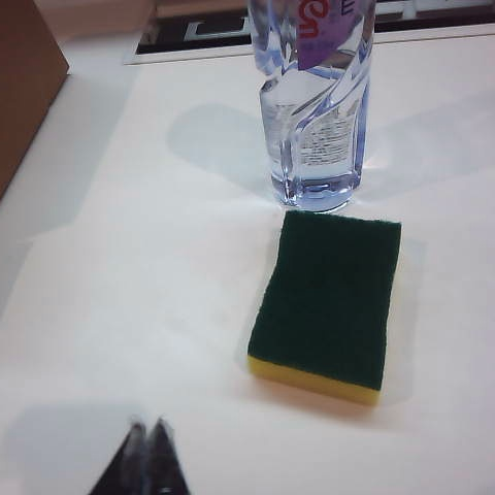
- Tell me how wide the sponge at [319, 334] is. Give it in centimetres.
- 6.6 centimetres
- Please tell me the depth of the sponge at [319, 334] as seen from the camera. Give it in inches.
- 9.9 inches
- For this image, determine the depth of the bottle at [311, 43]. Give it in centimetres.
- 21.9 centimetres
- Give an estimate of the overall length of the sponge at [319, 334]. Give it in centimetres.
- 10.4 centimetres
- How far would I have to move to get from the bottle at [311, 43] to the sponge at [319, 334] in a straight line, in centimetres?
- 14.6 centimetres
